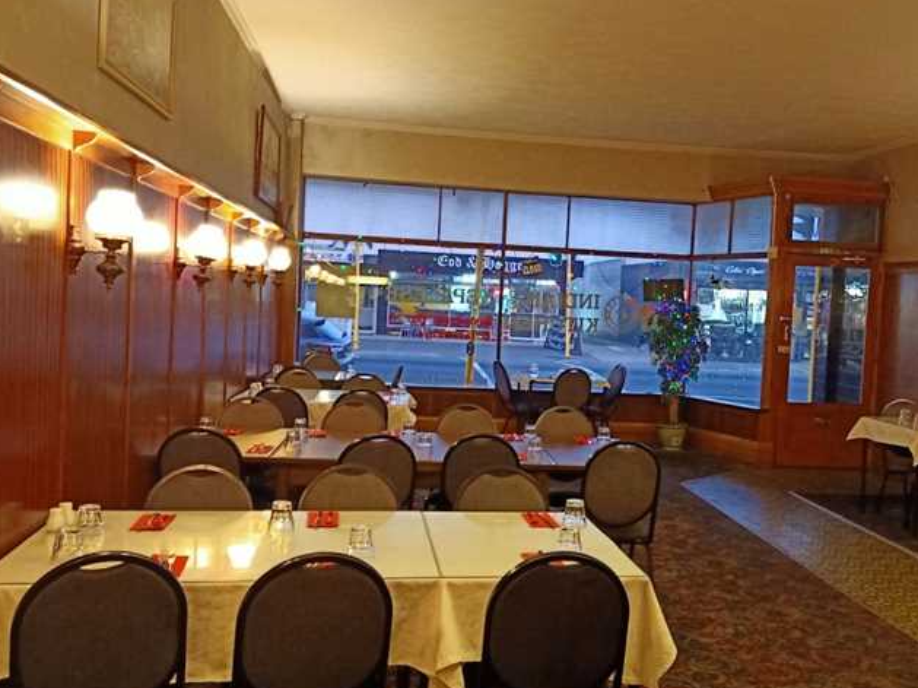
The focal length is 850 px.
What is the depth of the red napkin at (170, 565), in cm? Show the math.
Opposite edges: (151, 555), (186, 567)
True size ≈ 13.1 cm
Size in the image = √((186 − 151)² + (567 − 555)²) = 37 px
Depth = focal length × true size ÷ size in the image = 850 × 13.1 ÷ 37 = 300.9 cm
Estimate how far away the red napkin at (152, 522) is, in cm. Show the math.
Opposite edges: (132, 522), (173, 521)
True size ≈ 17.2 cm
Size in the image = √((173 − 132)² + (522 − 521)²) = 41 px
Depth = focal length × true size ÷ size in the image = 850 × 17.2 ÷ 41 = 356.6 cm
